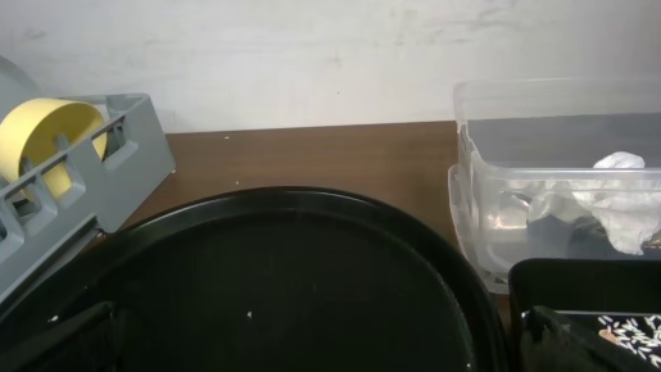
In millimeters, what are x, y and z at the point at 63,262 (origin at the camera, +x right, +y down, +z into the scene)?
(-244, 70, 375)

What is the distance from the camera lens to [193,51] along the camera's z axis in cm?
59.4

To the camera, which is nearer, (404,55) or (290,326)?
(290,326)

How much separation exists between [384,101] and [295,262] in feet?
1.054

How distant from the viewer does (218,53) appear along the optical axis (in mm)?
591

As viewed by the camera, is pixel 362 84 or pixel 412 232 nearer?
pixel 412 232

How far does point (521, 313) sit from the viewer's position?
0.265 meters

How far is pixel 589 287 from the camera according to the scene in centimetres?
28.8

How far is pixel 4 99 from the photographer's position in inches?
19.17

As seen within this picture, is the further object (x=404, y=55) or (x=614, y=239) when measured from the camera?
(x=404, y=55)

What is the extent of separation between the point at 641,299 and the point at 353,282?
0.650 feet

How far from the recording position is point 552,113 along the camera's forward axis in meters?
0.577

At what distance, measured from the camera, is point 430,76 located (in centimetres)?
57.5

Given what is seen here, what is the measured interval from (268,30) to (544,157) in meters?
0.383

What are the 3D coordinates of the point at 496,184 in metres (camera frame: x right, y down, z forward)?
(0.109, -0.001, 0.278)

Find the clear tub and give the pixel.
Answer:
[479,200]

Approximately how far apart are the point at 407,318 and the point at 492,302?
5.9 centimetres

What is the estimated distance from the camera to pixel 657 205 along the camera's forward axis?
0.312m
